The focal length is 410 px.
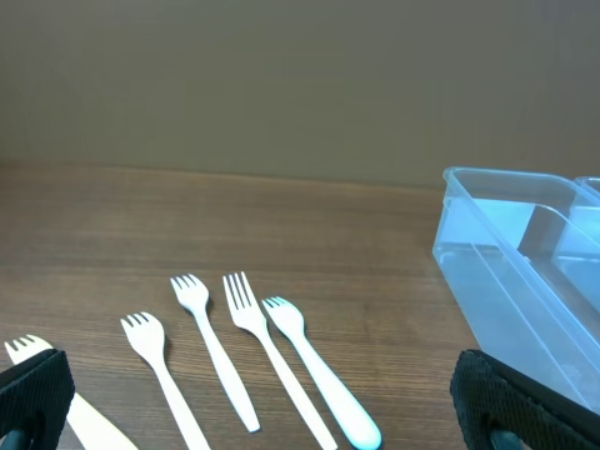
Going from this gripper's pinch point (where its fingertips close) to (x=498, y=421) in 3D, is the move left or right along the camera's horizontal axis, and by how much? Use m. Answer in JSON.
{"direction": "right", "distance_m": 0.047}

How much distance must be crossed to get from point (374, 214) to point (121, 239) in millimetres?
317

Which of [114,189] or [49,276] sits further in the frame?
[114,189]

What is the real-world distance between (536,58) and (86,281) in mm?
606

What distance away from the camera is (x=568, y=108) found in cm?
58.6

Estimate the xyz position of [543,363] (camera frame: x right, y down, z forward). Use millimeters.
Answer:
(156, 89, 273)

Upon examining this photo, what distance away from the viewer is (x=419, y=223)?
0.538 metres

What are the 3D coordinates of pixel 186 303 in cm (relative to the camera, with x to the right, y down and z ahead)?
(-10.0, 6.9, 34.9)

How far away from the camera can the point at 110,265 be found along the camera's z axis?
394 millimetres

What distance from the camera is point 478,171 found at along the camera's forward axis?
43.9 cm

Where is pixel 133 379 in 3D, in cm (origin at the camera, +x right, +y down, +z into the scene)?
(-12.1, 11.2, 28.3)

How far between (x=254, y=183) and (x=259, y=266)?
8.24 inches

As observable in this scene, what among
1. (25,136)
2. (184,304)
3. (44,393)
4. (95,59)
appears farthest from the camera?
(25,136)

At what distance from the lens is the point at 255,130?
0.593m

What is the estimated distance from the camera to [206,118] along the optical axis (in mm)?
581

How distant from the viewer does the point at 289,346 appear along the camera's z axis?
0.328 meters

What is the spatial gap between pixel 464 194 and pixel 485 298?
3.81 inches

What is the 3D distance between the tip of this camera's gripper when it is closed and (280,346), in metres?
0.241

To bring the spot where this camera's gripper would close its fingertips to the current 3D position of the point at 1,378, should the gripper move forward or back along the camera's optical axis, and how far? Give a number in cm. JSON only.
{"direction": "back", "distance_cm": 2.4}

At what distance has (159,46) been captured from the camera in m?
0.532

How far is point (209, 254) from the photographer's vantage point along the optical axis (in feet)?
1.408

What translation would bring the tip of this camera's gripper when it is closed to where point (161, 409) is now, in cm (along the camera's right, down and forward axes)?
(-8.4, 9.1, 17.1)

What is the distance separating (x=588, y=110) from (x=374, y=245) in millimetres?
375

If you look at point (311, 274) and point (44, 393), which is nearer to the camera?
point (44, 393)

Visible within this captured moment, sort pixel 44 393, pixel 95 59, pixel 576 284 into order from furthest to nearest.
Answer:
1. pixel 95 59
2. pixel 576 284
3. pixel 44 393

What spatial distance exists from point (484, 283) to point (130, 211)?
39.6 centimetres

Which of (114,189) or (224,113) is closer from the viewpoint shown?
(114,189)
